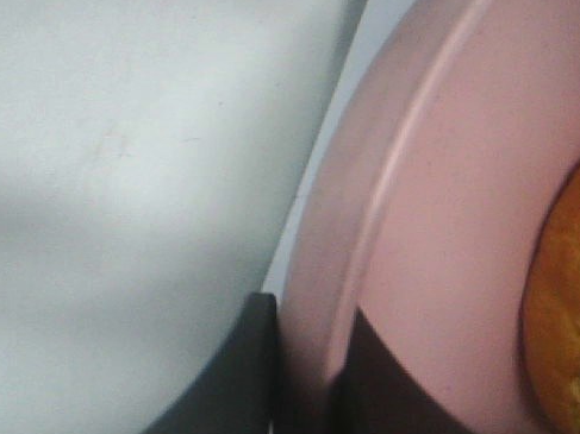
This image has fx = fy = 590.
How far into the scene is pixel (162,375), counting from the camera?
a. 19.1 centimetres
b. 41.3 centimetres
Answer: a
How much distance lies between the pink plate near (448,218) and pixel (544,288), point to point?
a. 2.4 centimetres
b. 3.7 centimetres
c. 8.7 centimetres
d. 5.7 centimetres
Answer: b
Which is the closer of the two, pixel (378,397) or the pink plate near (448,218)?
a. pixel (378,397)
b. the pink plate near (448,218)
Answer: a
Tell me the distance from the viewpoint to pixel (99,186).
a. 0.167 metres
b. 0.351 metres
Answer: a
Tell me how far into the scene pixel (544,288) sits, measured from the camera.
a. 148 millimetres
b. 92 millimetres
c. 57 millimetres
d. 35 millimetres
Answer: a
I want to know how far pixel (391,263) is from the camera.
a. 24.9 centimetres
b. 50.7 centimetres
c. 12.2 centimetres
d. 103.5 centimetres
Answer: c
